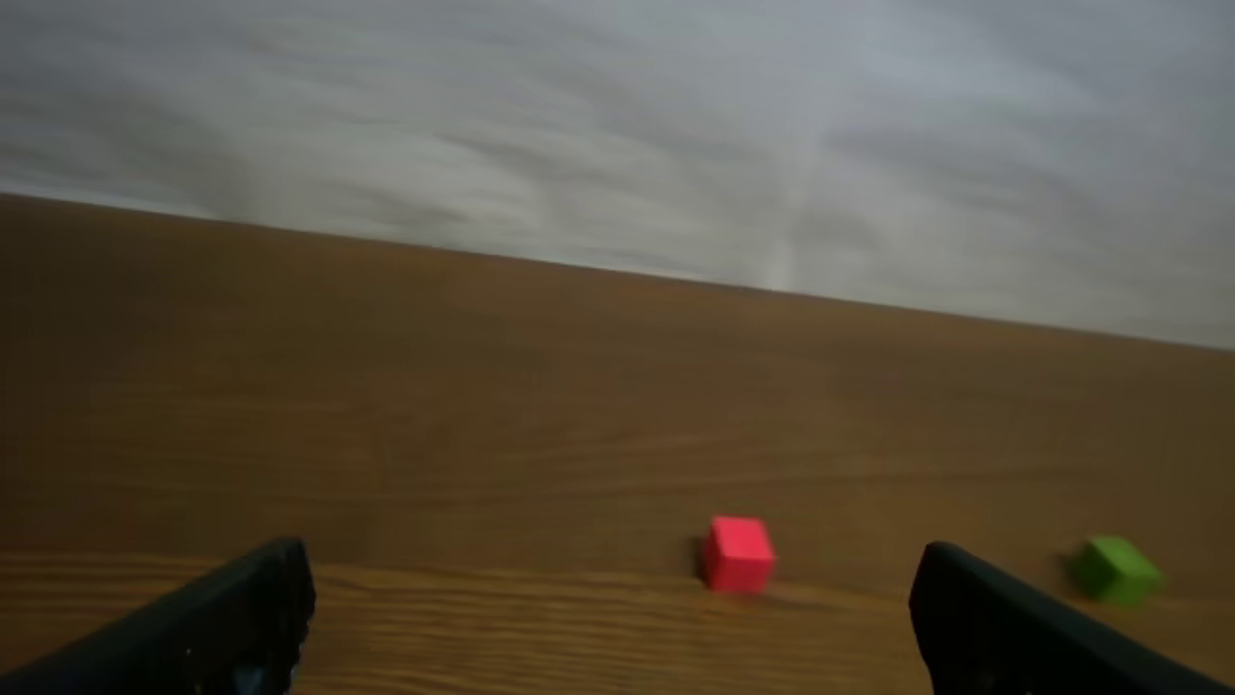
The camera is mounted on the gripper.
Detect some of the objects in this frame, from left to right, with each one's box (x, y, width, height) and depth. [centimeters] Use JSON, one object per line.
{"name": "red cube", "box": [704, 517, 72, 76], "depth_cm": 30.4}
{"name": "green cube", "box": [1069, 537, 95, 69], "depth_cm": 34.8}

